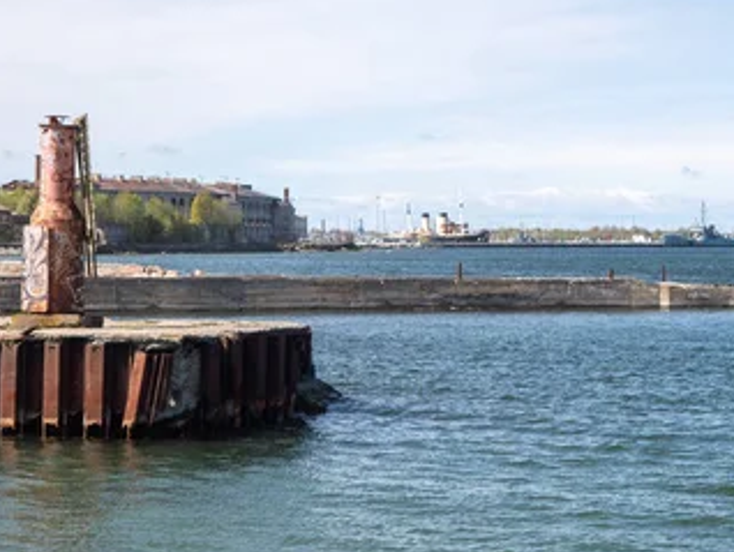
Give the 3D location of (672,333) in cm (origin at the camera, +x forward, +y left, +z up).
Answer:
(5855, -1276, -240)

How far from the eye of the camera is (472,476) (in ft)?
76.5

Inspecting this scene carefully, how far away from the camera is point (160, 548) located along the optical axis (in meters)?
17.8

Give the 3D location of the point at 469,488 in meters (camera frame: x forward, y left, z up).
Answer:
(22.15, -1.62, -3.35)

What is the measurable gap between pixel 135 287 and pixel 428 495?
44.1m

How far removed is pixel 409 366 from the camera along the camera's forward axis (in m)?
44.4

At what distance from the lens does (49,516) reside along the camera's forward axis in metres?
19.8

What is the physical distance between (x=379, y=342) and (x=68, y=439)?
28.0m

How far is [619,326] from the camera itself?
63.1 m

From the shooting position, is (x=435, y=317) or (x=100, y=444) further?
(x=435, y=317)

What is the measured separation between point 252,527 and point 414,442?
8922 millimetres

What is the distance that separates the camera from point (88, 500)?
68.8 feet

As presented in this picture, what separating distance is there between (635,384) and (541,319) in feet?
97.0

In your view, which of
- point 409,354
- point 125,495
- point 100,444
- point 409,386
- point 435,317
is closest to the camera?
point 125,495

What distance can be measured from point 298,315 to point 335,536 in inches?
2019

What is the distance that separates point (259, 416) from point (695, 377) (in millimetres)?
16205

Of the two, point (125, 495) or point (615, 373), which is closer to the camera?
point (125, 495)

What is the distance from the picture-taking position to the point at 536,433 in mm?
28951

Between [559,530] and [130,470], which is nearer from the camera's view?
[559,530]

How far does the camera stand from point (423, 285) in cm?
7383

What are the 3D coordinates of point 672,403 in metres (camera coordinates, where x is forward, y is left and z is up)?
(34.05, -7.44, -3.08)

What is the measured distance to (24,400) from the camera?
2671cm

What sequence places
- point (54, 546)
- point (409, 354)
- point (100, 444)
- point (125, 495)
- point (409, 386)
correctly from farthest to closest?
point (409, 354) > point (409, 386) > point (100, 444) > point (125, 495) > point (54, 546)
